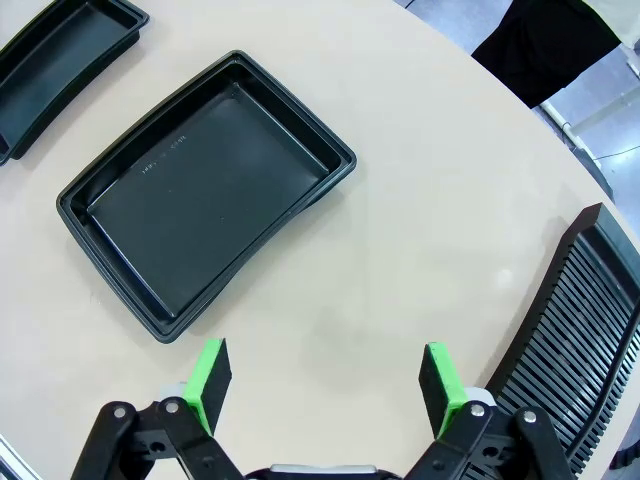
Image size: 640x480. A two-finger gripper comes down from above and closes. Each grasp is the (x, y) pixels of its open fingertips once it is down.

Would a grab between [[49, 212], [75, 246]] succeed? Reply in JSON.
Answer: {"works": false, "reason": "finger_hits_object"}

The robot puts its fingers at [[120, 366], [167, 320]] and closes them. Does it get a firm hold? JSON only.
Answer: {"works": false, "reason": "off_balance"}

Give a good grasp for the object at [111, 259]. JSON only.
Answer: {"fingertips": [[203, 262], [237, 316]]}

